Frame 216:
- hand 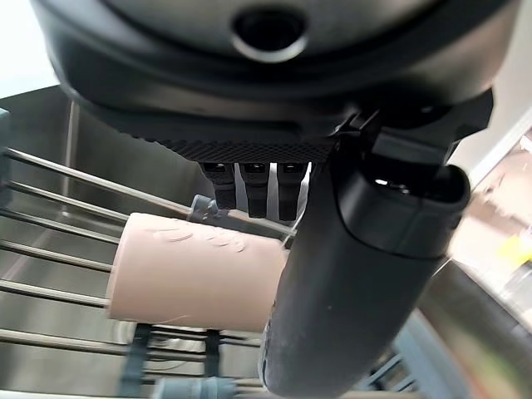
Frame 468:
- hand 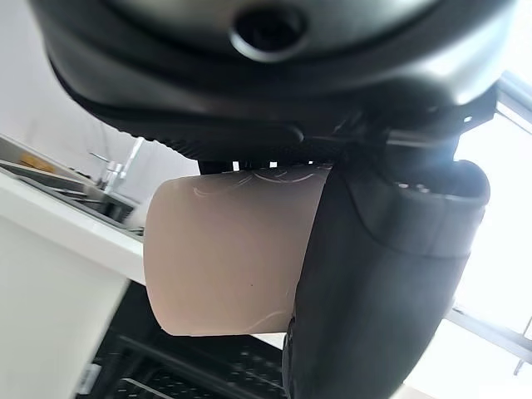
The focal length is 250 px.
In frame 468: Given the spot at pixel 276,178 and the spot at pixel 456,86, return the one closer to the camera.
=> Out of the spot at pixel 276,178 and the spot at pixel 456,86, closest to the camera is the spot at pixel 456,86.
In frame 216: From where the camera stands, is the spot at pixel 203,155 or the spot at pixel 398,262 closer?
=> Between the spot at pixel 203,155 and the spot at pixel 398,262, the one closer to the camera is the spot at pixel 398,262.
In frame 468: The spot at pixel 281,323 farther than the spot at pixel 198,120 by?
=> Depth-wise, the spot at pixel 281,323 exceeds the spot at pixel 198,120 by 0.041m.
